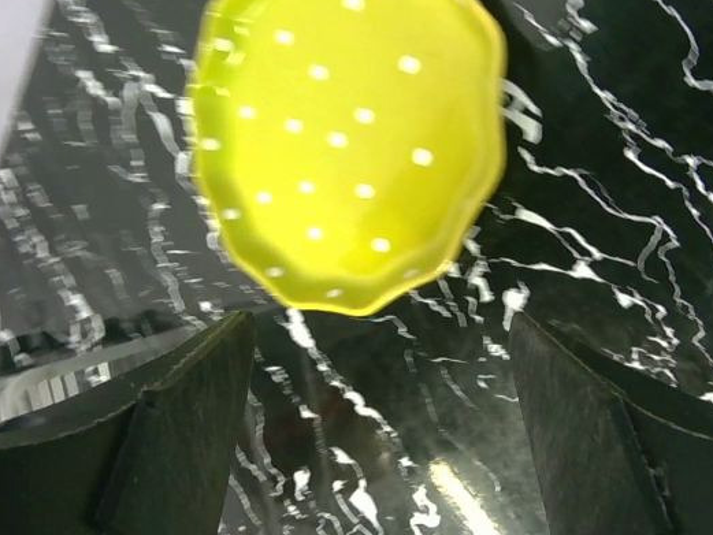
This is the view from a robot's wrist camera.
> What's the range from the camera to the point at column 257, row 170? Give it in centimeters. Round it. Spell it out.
Thirty-one centimetres.
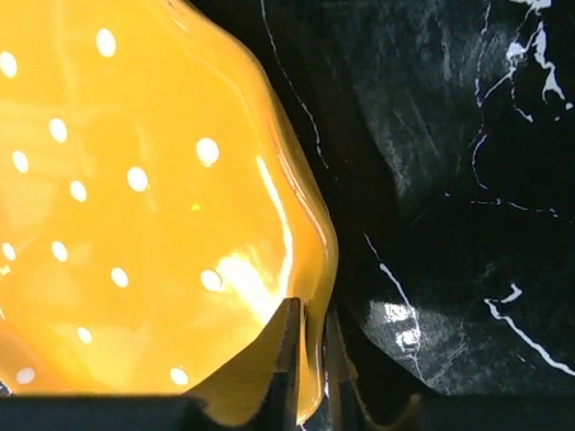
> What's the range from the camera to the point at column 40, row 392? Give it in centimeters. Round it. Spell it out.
Twenty-two centimetres.
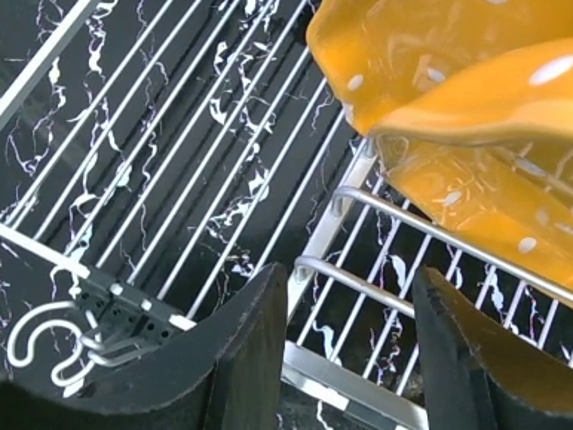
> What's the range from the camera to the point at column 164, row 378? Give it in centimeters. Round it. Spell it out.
Eight centimetres.
